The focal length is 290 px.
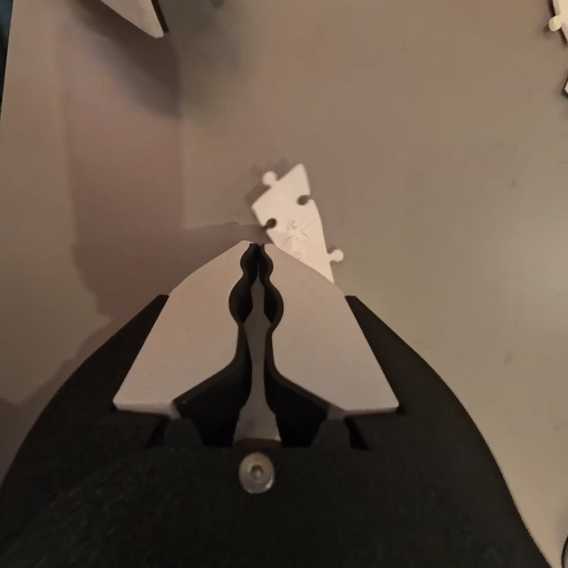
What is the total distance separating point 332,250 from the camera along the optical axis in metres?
0.149

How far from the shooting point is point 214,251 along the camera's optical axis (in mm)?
140

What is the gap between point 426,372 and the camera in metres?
0.076

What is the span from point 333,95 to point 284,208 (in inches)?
2.19

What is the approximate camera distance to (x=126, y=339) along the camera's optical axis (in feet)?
0.247

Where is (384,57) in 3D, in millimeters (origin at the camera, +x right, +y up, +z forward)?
(45, 104, 132)

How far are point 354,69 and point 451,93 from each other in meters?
0.048

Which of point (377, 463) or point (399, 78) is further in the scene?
point (399, 78)

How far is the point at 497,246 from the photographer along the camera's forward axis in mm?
161

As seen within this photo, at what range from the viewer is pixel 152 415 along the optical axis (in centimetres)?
6.1

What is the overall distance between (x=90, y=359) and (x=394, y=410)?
7.2 cm

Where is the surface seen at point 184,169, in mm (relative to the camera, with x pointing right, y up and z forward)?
(-47, 54, 130)

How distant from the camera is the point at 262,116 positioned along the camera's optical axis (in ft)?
0.427

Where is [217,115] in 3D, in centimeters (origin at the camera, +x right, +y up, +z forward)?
(-3.1, 7.7, 12.7)

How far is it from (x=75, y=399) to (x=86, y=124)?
0.120 meters

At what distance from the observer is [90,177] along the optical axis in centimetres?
12.4

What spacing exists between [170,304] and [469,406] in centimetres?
17.9

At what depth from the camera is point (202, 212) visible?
0.135 m

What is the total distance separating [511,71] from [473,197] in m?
0.059
